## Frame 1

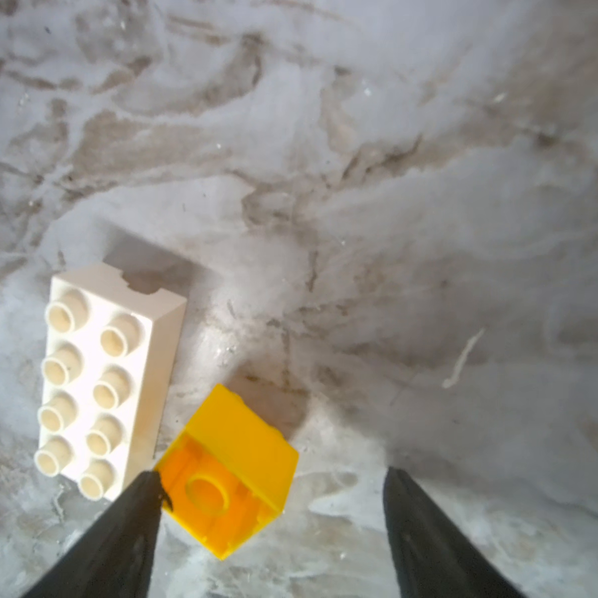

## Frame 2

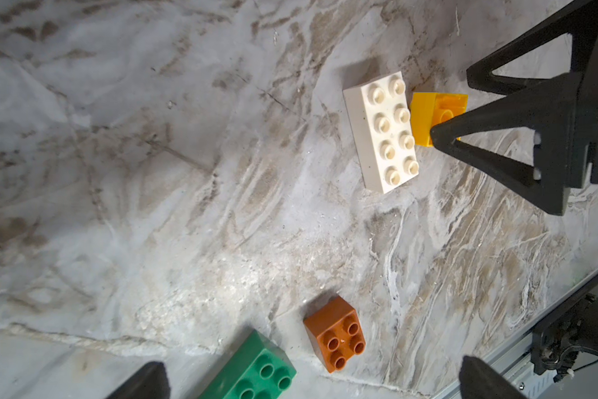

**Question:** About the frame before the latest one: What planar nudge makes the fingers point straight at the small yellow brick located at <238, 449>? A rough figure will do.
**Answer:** Left: 11 mm and up: 11 mm.

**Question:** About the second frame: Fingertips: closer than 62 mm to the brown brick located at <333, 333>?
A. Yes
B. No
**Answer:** B. No

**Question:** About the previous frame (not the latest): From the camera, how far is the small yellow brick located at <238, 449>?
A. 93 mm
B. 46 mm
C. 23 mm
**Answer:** A. 93 mm

